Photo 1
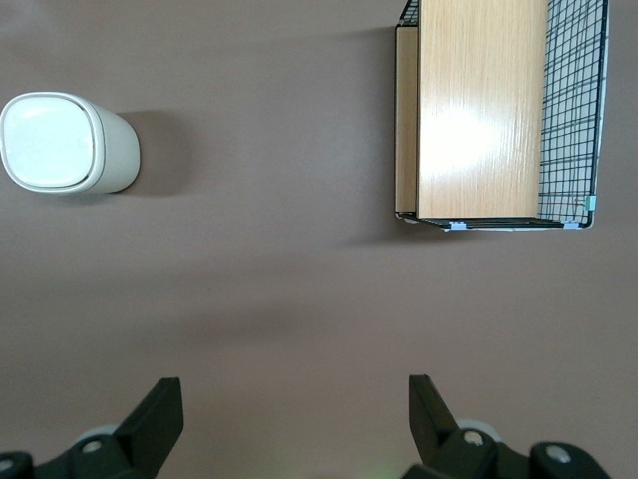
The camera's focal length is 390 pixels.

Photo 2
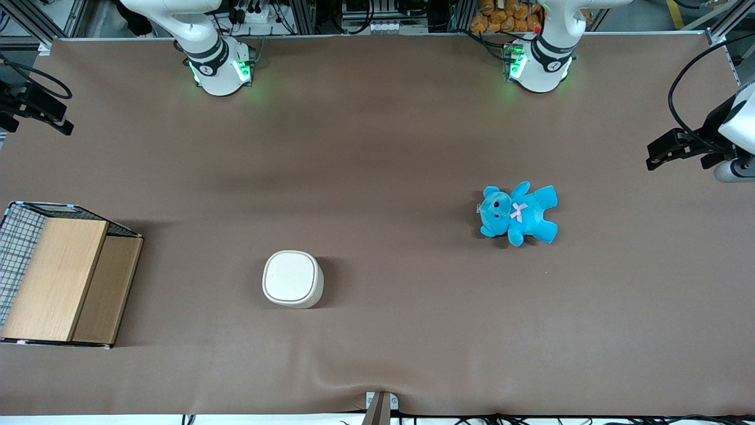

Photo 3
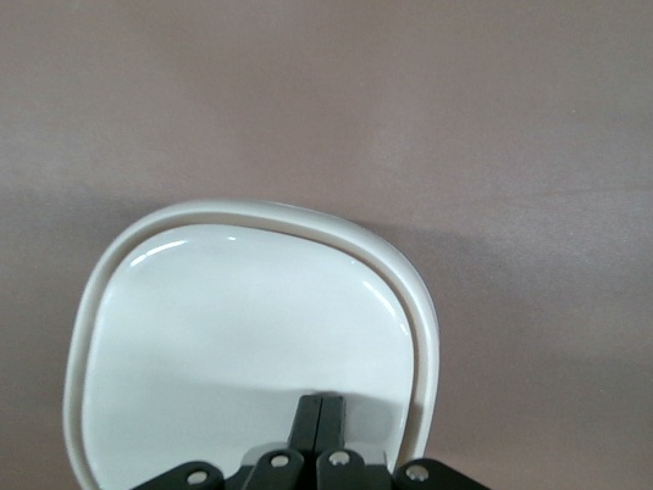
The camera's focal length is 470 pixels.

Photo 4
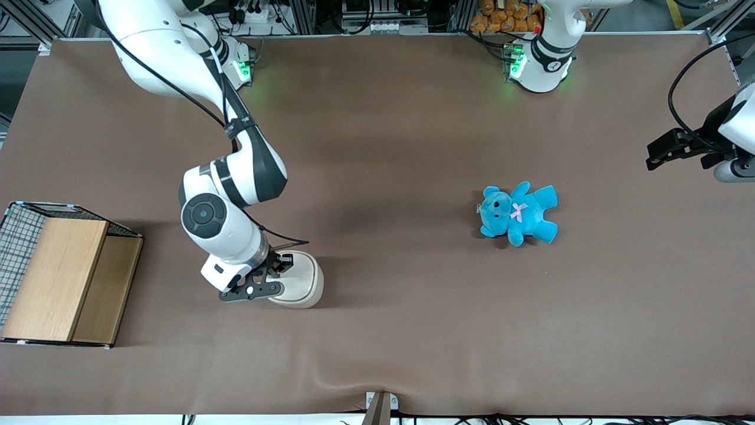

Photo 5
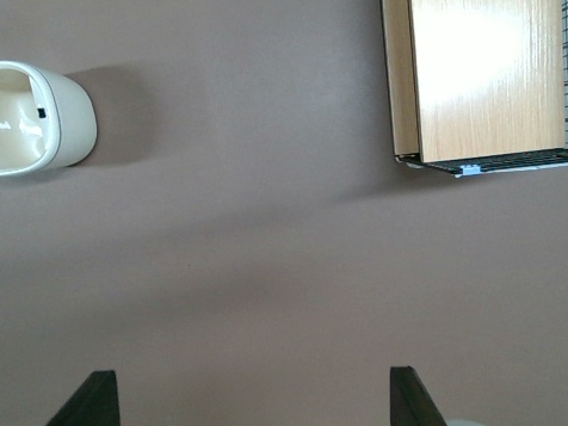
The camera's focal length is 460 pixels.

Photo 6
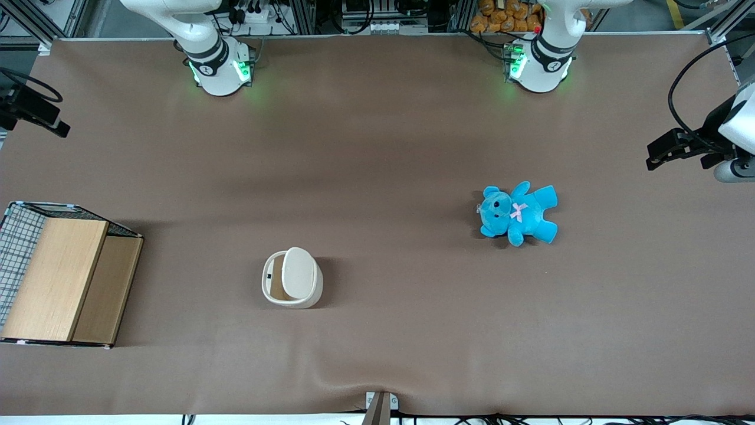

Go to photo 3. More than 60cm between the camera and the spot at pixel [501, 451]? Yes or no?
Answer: no
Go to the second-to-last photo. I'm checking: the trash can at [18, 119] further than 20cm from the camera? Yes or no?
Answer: yes
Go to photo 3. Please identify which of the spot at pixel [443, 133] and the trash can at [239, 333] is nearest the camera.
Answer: trash can at [239, 333]
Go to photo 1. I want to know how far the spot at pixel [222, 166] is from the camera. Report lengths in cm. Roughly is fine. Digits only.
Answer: 63
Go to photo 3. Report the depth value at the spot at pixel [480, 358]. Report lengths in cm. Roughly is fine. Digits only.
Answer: 29
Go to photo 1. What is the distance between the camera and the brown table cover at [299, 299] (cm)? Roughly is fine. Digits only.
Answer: 66
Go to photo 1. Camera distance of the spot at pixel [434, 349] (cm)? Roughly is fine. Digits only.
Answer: 67
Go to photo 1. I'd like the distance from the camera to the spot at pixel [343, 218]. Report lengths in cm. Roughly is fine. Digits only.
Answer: 64
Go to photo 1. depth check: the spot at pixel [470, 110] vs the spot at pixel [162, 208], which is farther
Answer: spot at pixel [162, 208]
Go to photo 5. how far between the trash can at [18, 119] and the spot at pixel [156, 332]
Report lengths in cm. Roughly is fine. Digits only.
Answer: 36
